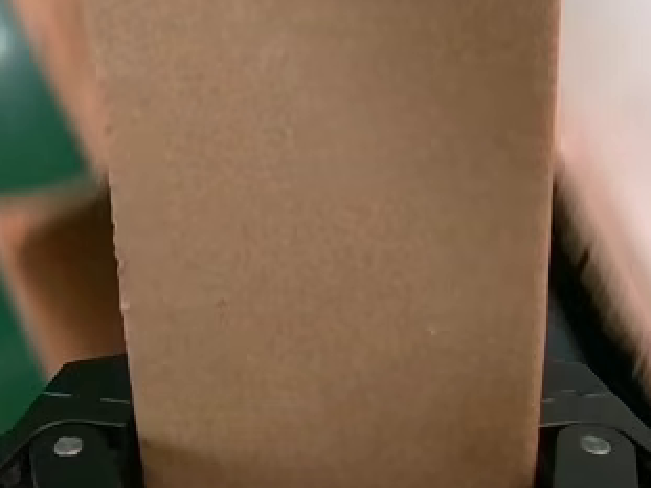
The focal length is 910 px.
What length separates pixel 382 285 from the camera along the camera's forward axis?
11.8 cm

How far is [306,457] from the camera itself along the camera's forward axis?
12.5 cm

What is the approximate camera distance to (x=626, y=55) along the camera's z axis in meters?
0.57

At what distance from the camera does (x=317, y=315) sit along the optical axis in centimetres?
11.9

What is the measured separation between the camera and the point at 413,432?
0.12m

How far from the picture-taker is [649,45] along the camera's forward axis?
0.57 m

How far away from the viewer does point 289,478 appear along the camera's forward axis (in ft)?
0.41

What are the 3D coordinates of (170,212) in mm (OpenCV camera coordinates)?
(-20, -4, 115)

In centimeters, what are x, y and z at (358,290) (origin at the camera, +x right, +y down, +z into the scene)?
(0.4, 0.6, 11.8)

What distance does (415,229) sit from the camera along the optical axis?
0.12m

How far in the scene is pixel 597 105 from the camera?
58.4 cm
